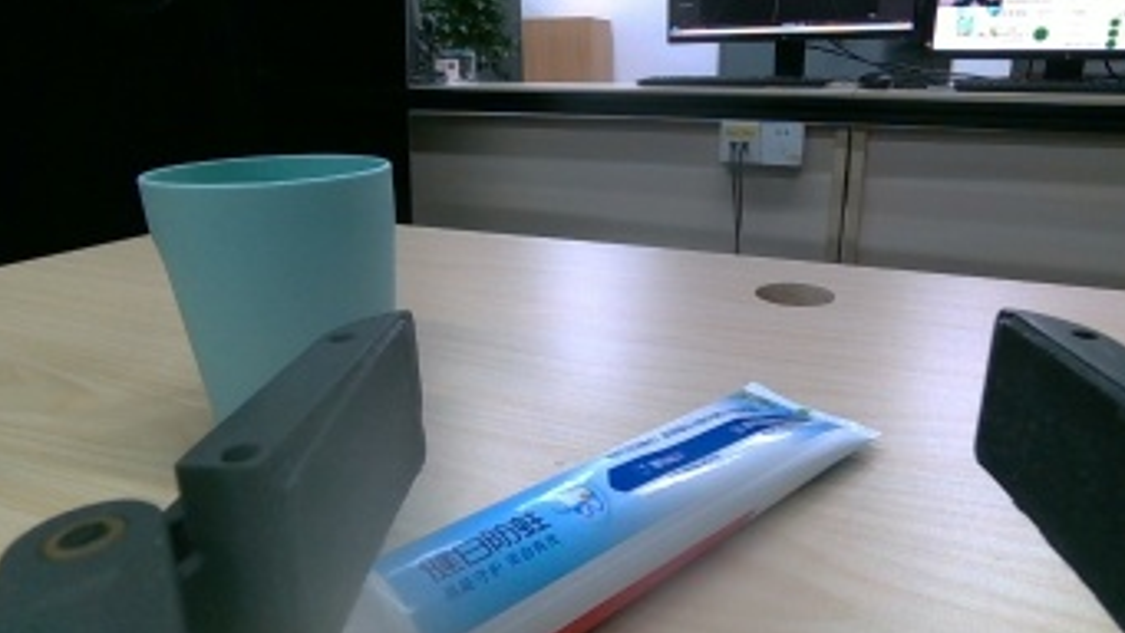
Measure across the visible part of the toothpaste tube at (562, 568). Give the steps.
True size ≈ 3.5 cm
Opposite edges: (527, 492), (590, 626)
Apparent size = sqrt((590 - 527)^2 + (626 - 492)^2) = 148 px
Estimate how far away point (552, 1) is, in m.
2.513
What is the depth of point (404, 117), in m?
1.647
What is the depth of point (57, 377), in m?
0.331
